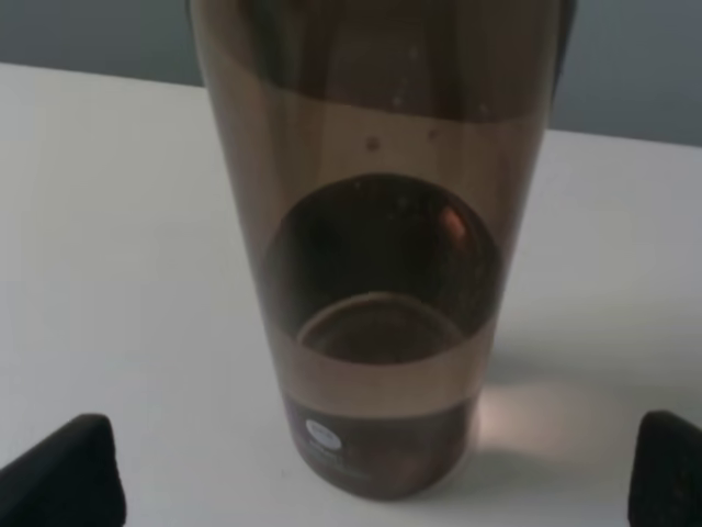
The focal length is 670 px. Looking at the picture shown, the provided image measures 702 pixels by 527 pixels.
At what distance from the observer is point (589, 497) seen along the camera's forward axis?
0.225m

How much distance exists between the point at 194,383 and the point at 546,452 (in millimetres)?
130

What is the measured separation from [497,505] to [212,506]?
3.71 inches

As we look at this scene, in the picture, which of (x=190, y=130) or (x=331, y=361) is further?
(x=190, y=130)

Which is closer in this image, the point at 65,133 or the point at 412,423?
the point at 412,423

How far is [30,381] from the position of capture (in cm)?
25.0

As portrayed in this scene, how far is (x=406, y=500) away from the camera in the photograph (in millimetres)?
225

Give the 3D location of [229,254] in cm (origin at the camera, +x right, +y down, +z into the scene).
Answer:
(-5.4, -0.5, 29.4)

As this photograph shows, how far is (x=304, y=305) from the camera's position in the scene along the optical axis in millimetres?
159

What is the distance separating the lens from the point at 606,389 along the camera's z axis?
25.1cm

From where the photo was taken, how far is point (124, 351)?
260 mm

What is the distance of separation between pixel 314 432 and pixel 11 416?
0.381ft

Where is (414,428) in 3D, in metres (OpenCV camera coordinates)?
(0.018, 0.048, 0.195)

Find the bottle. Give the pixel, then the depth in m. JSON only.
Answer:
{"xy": [378, 276], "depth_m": 0.147}

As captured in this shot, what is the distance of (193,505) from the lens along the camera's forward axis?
22.2 centimetres

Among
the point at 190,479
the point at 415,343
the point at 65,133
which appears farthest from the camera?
the point at 65,133

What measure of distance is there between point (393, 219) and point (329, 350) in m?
0.047

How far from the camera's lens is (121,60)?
1.744ft
